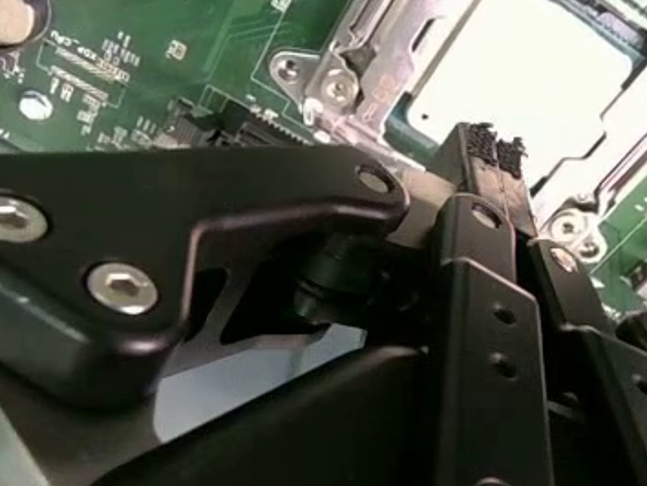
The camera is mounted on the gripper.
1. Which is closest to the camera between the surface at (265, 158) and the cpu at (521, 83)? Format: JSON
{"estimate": "surface at (265, 158)"}
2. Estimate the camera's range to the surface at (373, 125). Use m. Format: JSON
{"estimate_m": 0.183}
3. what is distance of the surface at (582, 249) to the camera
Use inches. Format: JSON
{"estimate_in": 8.0}
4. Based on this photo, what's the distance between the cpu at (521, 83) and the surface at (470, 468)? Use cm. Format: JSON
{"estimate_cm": 12.2}
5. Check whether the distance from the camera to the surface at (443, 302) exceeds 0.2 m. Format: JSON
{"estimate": false}
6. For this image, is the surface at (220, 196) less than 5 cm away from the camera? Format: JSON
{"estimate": false}
